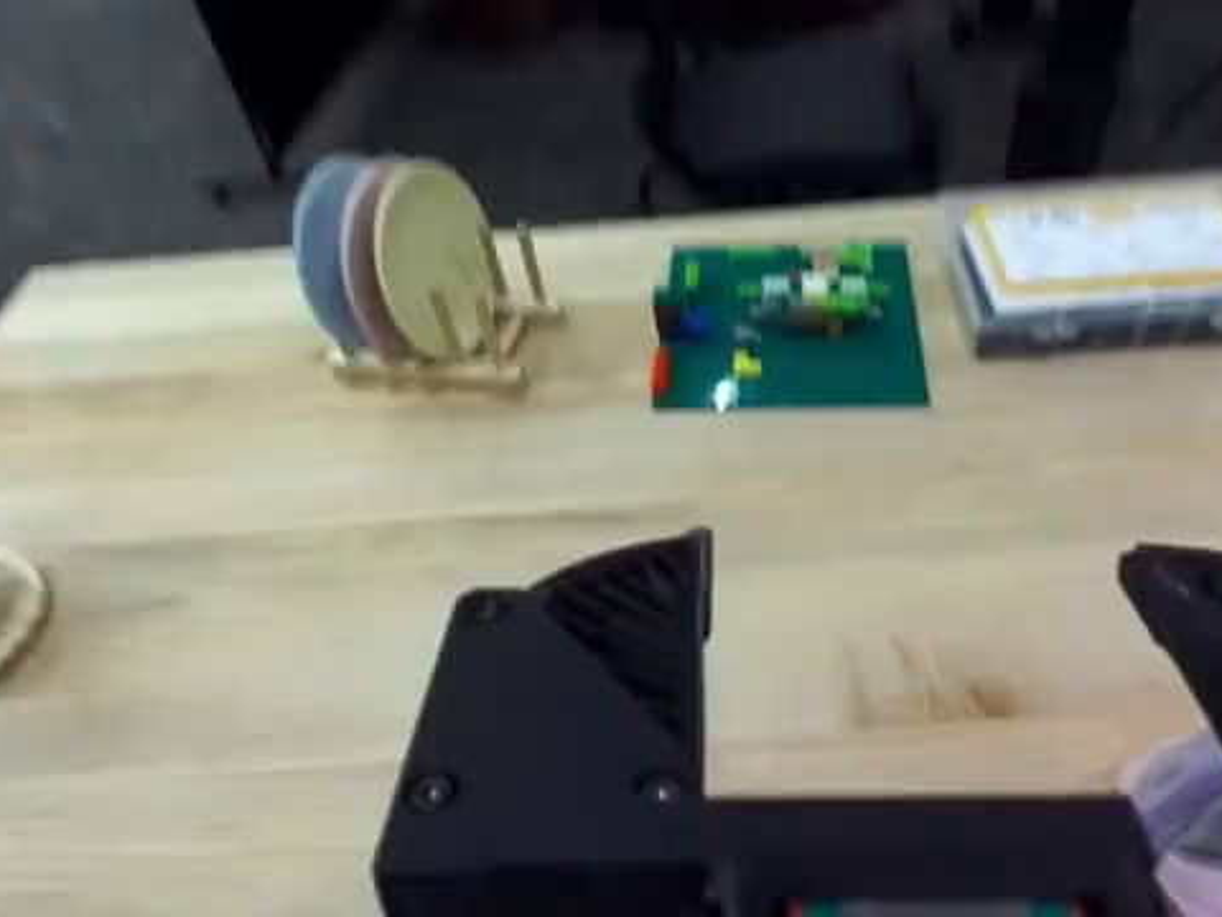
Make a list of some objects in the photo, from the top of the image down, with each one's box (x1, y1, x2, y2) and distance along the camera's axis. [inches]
round plate: [293, 155, 364, 349], 20.5 in
round plate: [374, 163, 494, 359], 21.8 in
round plate: [339, 163, 410, 359], 20.2 in
green building block baseplate: [652, 242, 929, 410], 22.0 in
green toy brick: [835, 242, 873, 275], 24.6 in

